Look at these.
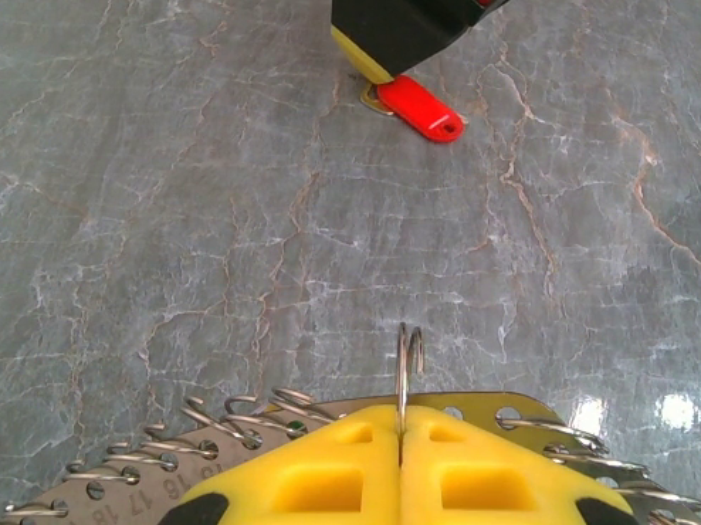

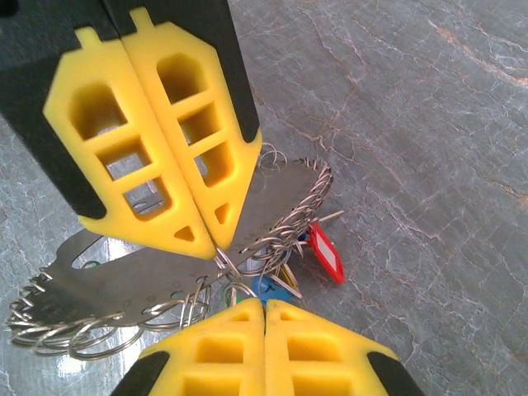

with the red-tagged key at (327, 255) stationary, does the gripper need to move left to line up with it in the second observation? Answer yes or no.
no
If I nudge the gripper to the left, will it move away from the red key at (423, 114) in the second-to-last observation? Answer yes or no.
yes
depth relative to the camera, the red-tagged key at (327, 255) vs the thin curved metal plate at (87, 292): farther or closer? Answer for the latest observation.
farther
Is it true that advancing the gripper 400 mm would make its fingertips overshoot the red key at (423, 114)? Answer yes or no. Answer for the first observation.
yes
